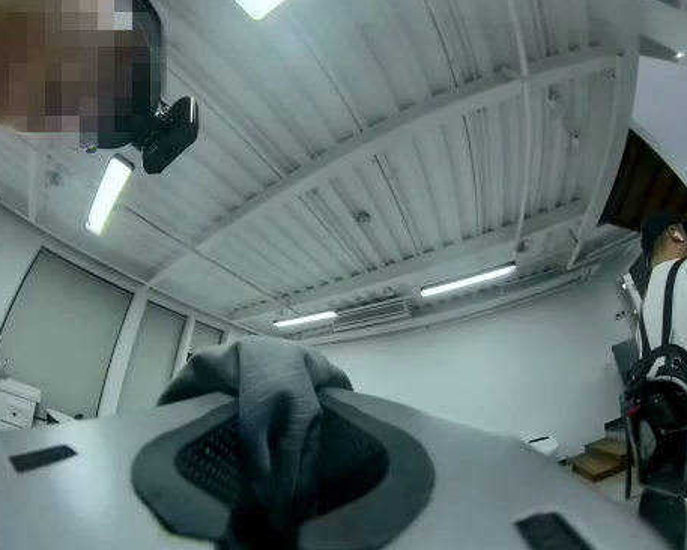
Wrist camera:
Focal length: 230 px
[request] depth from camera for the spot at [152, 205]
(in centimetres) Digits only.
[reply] 171
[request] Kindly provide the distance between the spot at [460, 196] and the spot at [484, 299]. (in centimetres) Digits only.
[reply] 205
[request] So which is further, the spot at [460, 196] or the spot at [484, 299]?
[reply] spot at [484, 299]
